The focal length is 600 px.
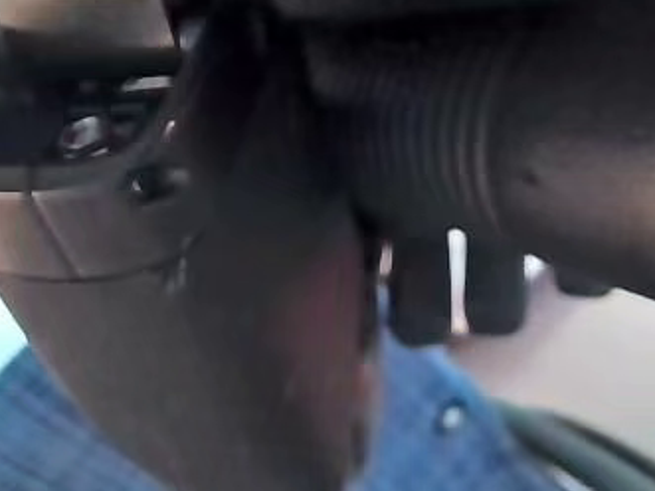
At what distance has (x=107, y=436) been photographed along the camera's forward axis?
8.4cm

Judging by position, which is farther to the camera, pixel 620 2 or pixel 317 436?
pixel 317 436

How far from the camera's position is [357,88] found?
2.84 inches

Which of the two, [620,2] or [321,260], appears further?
[321,260]

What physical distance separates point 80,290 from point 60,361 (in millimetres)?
14

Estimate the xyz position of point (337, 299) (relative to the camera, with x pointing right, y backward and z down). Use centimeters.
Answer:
(0.2, -8.3, 0.7)

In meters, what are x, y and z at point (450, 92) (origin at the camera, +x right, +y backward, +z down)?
(0.014, -0.065, -0.017)

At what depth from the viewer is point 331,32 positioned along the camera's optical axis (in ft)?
0.236

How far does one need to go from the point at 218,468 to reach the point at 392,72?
2.26 inches

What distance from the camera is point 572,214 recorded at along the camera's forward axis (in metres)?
0.059

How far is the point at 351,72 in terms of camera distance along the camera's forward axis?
7.2 centimetres

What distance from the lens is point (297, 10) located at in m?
0.066

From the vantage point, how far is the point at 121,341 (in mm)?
71

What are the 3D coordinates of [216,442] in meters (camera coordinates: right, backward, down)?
(-0.014, -0.082, 0.025)

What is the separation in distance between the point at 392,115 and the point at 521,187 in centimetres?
1.8

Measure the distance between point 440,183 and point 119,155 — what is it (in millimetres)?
34

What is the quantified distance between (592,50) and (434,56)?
18 millimetres

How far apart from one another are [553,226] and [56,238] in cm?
5.0

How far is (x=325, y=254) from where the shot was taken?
0.258 ft

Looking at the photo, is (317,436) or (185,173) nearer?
(185,173)

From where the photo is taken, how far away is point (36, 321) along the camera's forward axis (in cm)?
7.0
